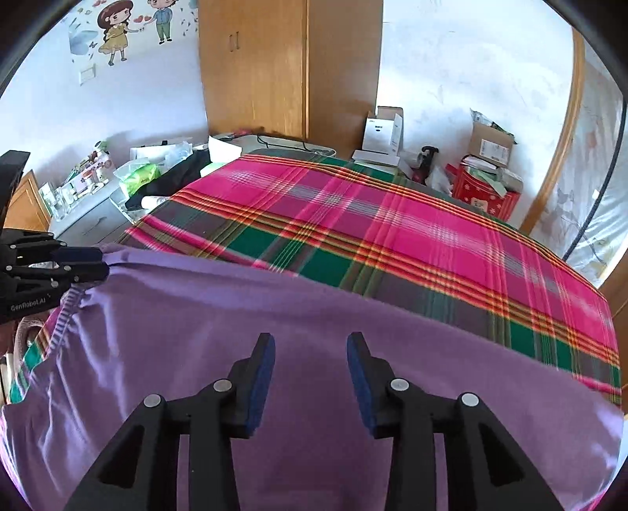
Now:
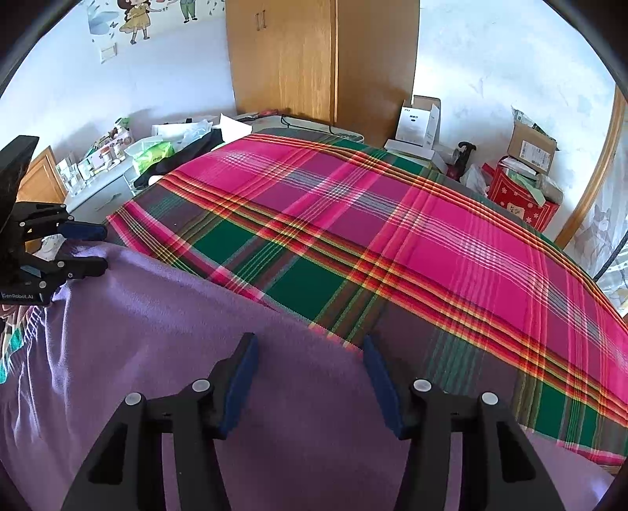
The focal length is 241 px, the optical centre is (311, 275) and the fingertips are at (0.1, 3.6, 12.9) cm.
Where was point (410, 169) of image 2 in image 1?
[384, 179]
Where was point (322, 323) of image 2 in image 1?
[344, 288]
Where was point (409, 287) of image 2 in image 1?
[397, 262]
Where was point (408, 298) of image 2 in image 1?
[398, 269]
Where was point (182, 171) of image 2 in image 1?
[194, 189]
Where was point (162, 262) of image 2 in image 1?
[203, 259]
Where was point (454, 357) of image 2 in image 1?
[437, 305]
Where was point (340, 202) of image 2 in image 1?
[336, 208]
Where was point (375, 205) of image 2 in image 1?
[362, 209]
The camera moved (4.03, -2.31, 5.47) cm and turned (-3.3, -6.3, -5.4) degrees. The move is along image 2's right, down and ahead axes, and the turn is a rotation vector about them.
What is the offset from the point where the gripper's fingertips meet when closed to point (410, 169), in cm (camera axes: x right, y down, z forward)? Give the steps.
In image 1: (384, 179)
Lens distortion: too large to triangulate
Depth ≈ 24.5 cm
Right of the camera ≈ 11.6 cm
Down from the camera ≈ -12.3 cm
From the fingertips = (right, down, depth) − fingertips = (11.6, -12.3, 24.5) − (0.1, 3.6, 12.9) = (11.5, -15.9, 11.6) cm
Between the fingers? no
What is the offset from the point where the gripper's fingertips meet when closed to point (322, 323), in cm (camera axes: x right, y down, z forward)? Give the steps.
In image 1: (344, 288)
Lens distortion: small
With the camera's turn undone = (344, 288) rotated by (3.3, 6.3, 5.4) degrees = (371, 279)
Parallax in x = 371 − 322 = 49 px
Pixels from centre = 371 − 311 = 60 px
Depth = (focal length × move right − pixels from centre × move ahead) ÷ parallax = (241 × 4.03 − 60 × 5.47) ÷ 49 = (971.23 − 328.2) ÷ 49 = 643.03 ÷ 49 = 13.1 cm
Right of the camera = (x − centre x) × depth ÷ focal length = (322 − 311) × 13.1 ÷ 241 = 0.6 cm
Down from the camera = (y − centre y) × depth ÷ focal length = (323 − 275) × 13.1 ÷ 241 = 2.6 cm
From the fingertips = (right, down, depth) − fingertips = (0.6, 2.6, 13.1) − (0.1, 3.6, 12.9) = (0.5, -1.0, 0.2) cm
Between the fingers? yes
